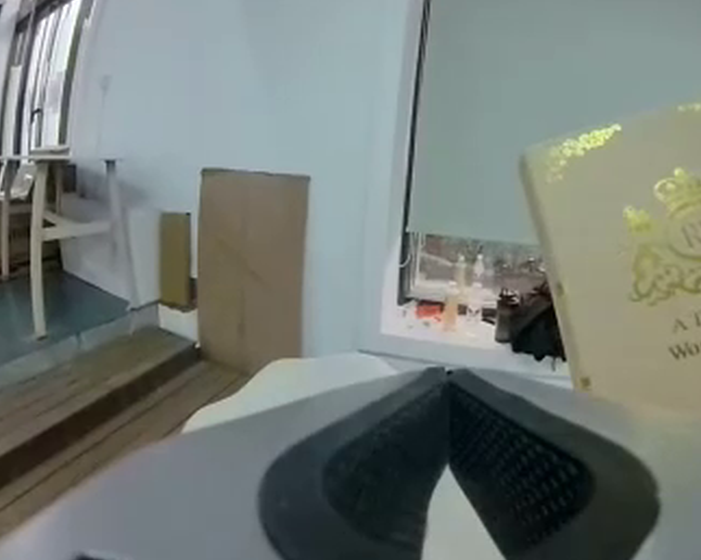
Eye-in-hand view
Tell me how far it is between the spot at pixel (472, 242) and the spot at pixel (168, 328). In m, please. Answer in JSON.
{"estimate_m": 1.65}

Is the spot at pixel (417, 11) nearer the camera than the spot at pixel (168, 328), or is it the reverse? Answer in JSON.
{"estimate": "spot at pixel (417, 11)"}

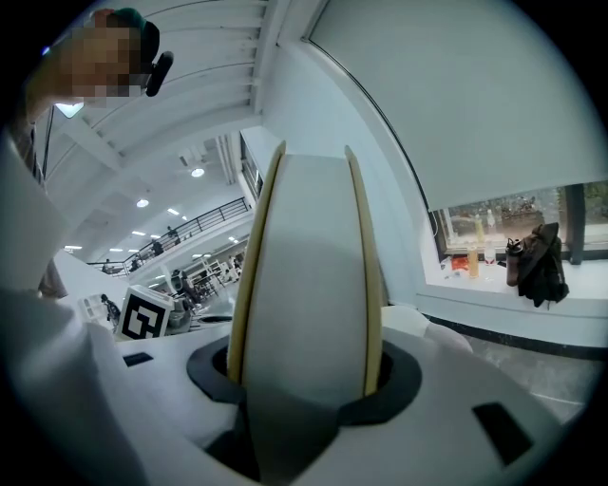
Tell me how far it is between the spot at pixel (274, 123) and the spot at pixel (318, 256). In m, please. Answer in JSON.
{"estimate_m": 2.11}

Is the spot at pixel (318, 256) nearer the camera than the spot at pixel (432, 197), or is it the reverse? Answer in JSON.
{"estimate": "spot at pixel (318, 256)"}

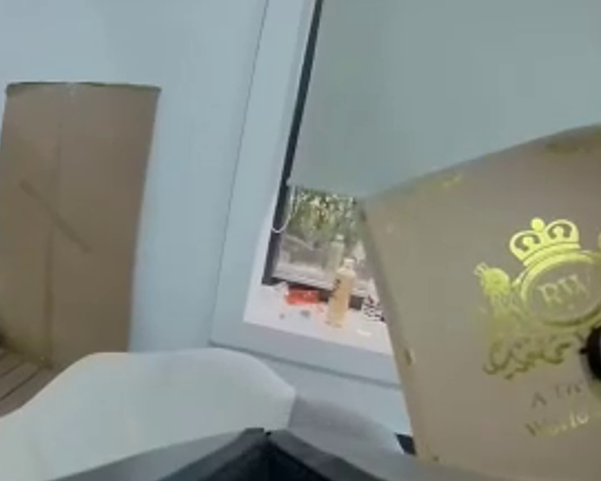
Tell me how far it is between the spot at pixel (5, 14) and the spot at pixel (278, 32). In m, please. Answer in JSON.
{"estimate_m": 1.04}

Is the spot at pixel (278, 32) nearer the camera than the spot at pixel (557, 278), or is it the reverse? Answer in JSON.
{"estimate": "spot at pixel (557, 278)"}

